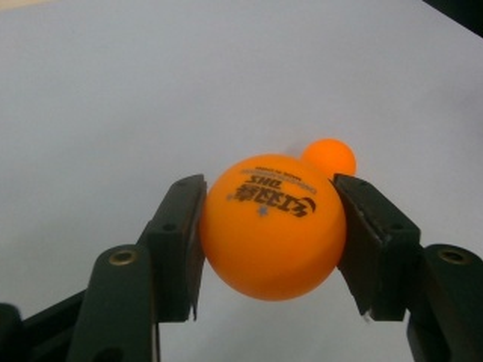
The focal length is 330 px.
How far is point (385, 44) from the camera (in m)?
0.379
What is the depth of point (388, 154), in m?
0.281
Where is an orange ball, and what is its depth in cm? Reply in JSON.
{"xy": [329, 154], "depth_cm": 21.9}
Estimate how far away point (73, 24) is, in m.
0.293
